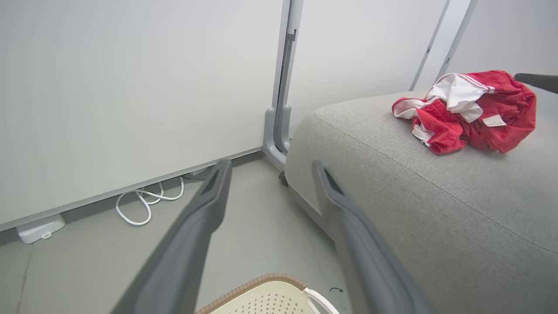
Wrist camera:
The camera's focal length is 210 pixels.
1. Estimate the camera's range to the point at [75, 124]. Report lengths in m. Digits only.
0.463
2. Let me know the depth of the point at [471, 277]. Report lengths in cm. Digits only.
29.3
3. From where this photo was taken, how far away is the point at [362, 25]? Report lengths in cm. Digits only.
85.9
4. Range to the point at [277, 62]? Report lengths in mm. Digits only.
718
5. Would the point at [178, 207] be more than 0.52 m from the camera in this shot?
Yep.
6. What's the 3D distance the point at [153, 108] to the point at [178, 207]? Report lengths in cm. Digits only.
31.1
